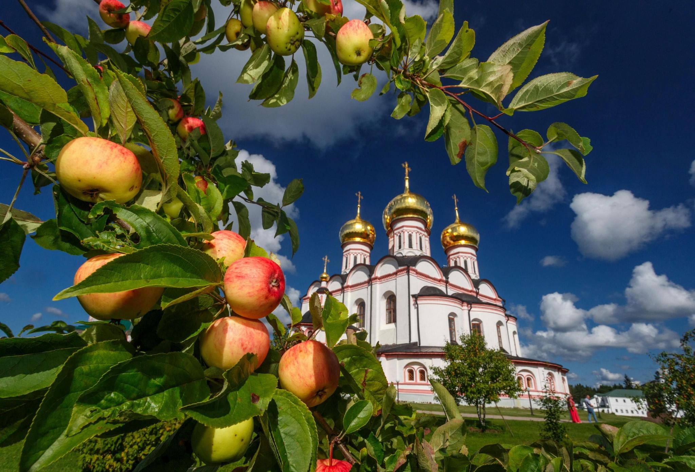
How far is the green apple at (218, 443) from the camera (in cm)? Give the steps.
Opposite edges: (191, 444), (251, 438)
Physical size ≈ 4.9 cm
Apparent size = sqrt((251 - 191)^2 + (444 - 438)^2) = 60 px
Focal length ≈ 340 px
Depth = focal length * physical size / apparent size = 340 * 4.9 / 60 = 27.8 cm
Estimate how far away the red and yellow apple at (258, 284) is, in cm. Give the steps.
Opposite edges: (254, 256), (254, 319)
Physical size ≈ 5.1 cm
Apparent size = 319 - 256 = 63 px
Depth = focal length * physical size / apparent size = 340 * 5.1 / 63 = 27.5 cm
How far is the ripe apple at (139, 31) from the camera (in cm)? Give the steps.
Opposite edges: (125, 30), (150, 30)
Physical size ≈ 4.4 cm
Apparent size = 150 - 125 = 25 px
Depth = focal length * physical size / apparent size = 340 * 4.4 / 25 = 59.8 cm
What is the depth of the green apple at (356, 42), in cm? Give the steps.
Opposite edges: (354, 19), (354, 65)
Physical size ≈ 6.0 cm
Apparent size = 65 - 19 = 46 px
Depth = focal length * physical size / apparent size = 340 * 6.0 / 46 = 44.3 cm
